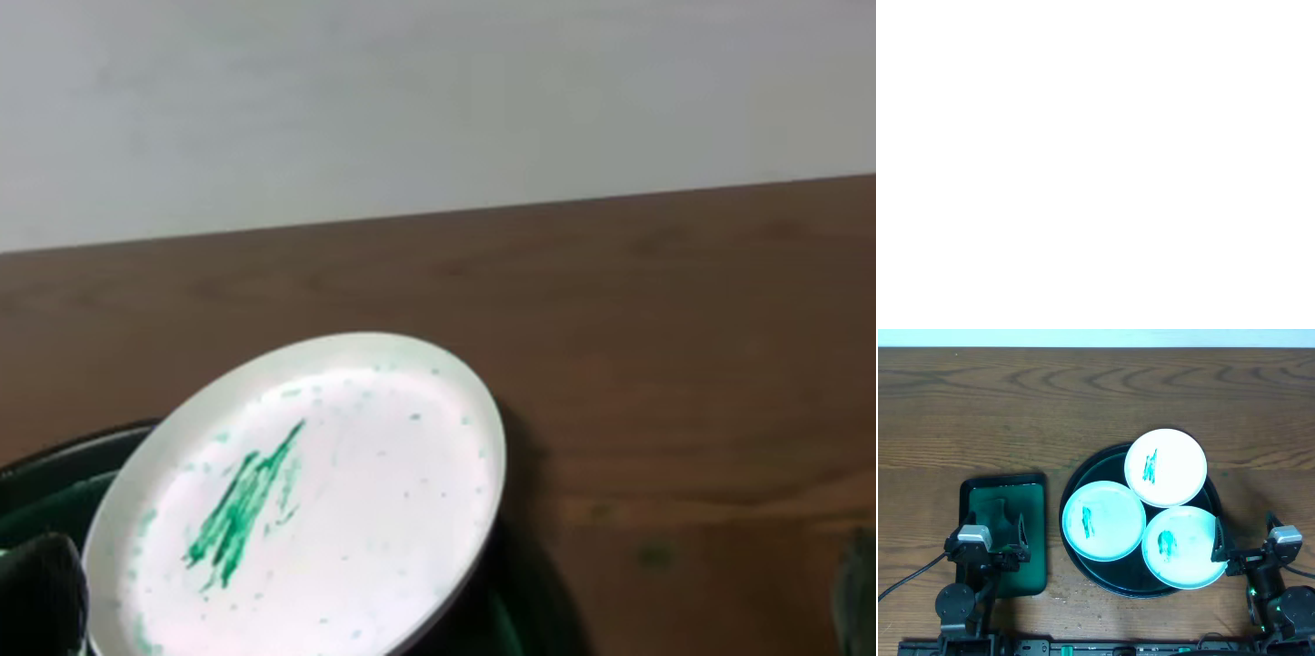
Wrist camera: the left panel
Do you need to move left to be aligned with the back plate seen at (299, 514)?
yes

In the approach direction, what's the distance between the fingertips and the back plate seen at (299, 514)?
0.185 meters

